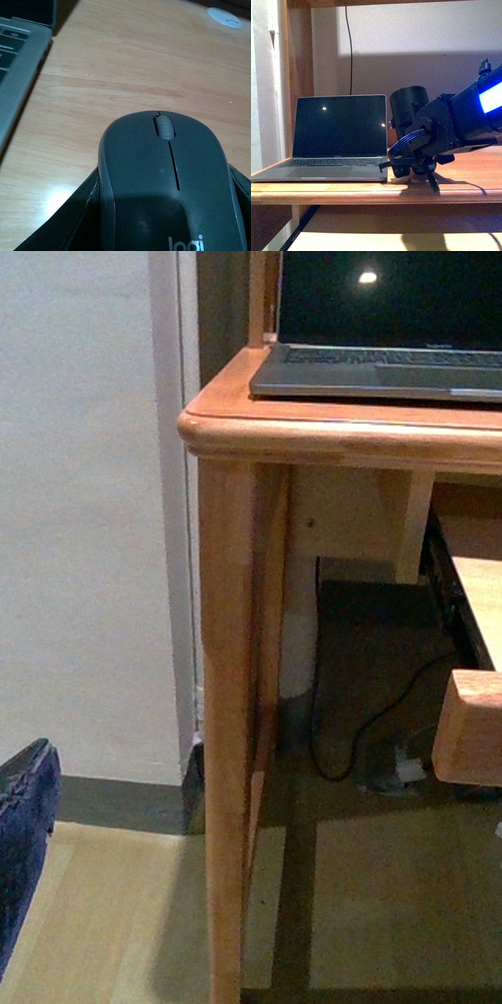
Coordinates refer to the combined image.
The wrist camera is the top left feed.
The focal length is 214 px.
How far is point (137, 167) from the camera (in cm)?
8.0
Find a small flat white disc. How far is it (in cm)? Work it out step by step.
Pixel: (224, 18)
Edges: (206, 9), (242, 26)
Size in the image = √((242 − 206)² + (26 − 9)²) = 40 px
Physical size ≈ 7.3 cm
Depth = focal length × physical size ÷ size in the image = 214 × 7.3 ÷ 40 = 39.1 cm
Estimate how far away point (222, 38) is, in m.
0.33
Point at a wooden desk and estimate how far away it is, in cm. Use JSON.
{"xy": [136, 64], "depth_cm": 21.7}
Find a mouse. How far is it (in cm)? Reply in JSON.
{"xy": [167, 181], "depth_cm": 7.7}
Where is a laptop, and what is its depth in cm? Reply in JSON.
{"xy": [1, 74], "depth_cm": 13.8}
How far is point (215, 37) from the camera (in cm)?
33.0
